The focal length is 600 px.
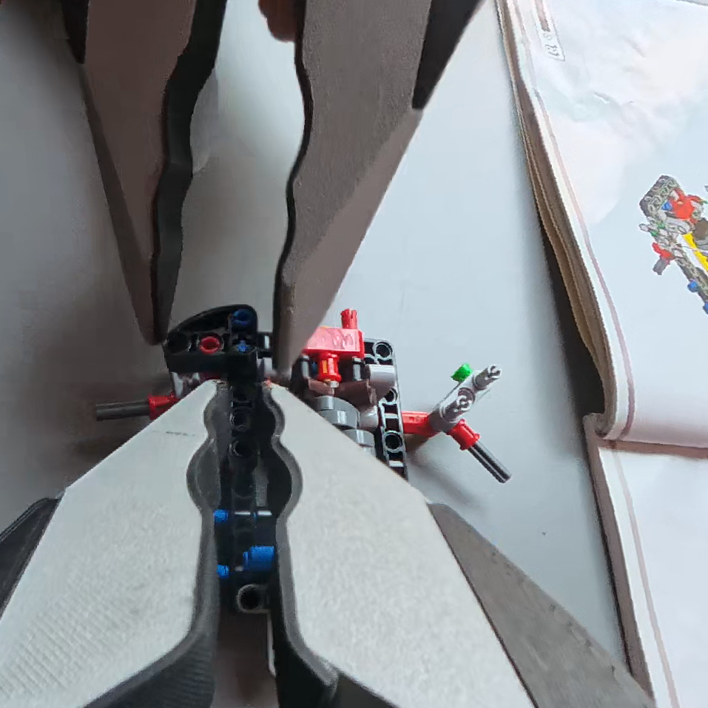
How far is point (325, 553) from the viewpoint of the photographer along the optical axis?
83 millimetres

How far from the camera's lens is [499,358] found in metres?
0.233

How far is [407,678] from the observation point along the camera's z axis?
0.066 m

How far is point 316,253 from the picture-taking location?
5.48 inches

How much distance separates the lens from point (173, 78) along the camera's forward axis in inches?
5.31

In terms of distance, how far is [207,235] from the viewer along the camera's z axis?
0.219 meters

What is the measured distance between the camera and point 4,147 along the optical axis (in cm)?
21.0

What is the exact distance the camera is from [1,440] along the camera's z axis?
158mm

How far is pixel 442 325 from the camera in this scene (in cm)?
23.3
